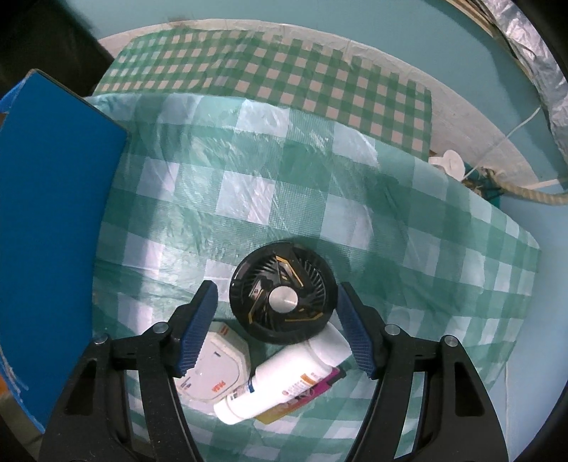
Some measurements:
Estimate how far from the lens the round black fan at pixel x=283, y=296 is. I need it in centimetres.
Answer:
about 10.9 cm
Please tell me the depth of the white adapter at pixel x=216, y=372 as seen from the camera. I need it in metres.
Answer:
about 0.115 m
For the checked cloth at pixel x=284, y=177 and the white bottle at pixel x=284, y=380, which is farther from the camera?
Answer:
the checked cloth
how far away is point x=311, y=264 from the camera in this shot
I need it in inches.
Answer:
about 4.4 in
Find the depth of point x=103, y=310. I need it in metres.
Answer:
about 0.138 m
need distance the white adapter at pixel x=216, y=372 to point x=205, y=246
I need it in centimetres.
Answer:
about 8.4 cm
